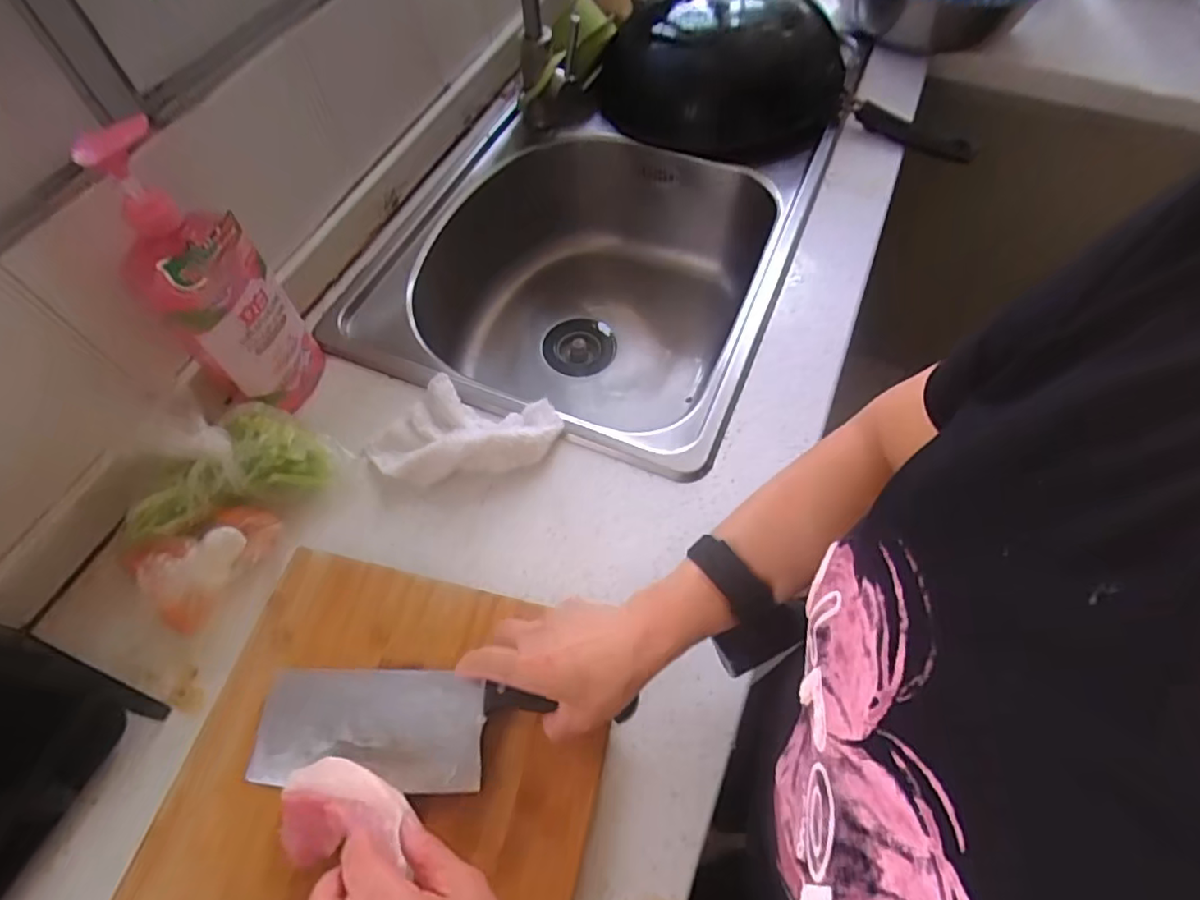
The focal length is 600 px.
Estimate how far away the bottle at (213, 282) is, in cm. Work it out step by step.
Opposite edges: (103, 127), (293, 413)
Actual span ≈ 29.6 cm
Span in the image = √((293 − 103)² + (413 − 127)²) = 343 px
Depth = focal length × actual span / span in the image = 600 × 29.6 / 343 = 51.8 cm
